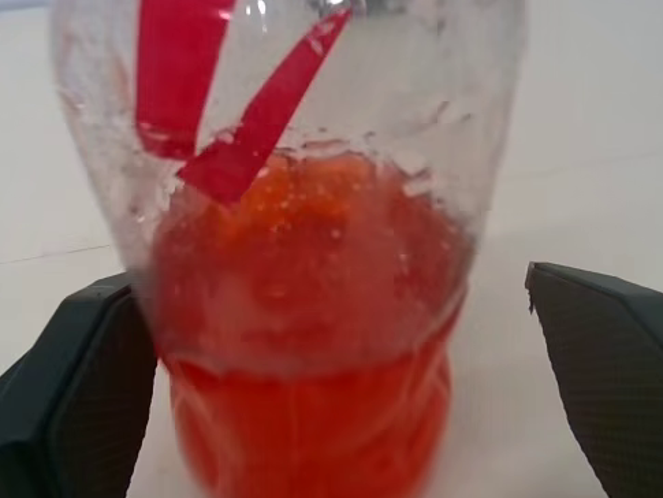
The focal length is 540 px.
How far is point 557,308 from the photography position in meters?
0.094

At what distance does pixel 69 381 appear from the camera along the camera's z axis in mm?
62

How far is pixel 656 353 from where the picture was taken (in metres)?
0.070

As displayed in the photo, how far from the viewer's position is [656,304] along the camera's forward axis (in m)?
0.076

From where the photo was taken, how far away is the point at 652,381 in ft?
0.229

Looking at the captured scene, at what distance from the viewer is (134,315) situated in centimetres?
7.9

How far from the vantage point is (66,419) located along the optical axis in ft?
0.197

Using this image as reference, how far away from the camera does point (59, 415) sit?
0.194 feet
